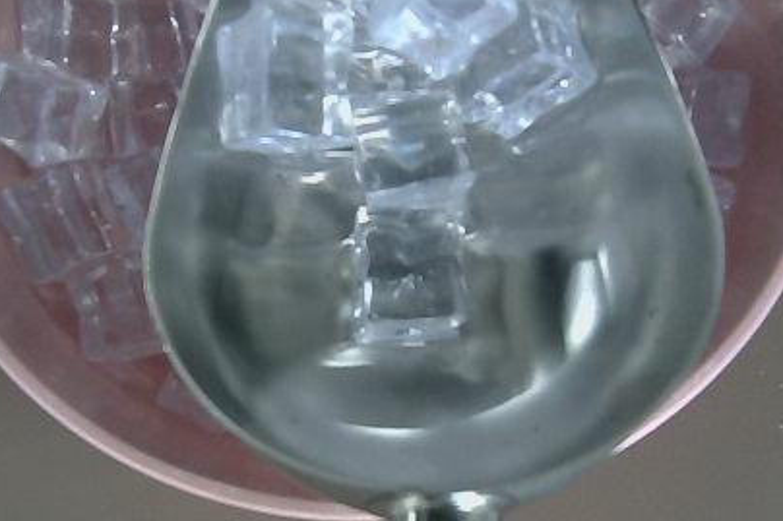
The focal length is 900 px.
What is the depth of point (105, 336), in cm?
22.2
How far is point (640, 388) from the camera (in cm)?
16.5
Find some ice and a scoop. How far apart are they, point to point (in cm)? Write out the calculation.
Ice: pixel (35, 109), depth ≈ 22.1 cm
Scoop: pixel (590, 256), depth ≈ 17.3 cm
Difference across the image ≈ 13.2 cm
Depth difference = 22.1 - 17.3 = 4.8 cm
Total distance = √(difference across the image² + depth difference²) = √(13.2² + 4.8²) = 14.0 cm
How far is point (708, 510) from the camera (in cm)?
26.5
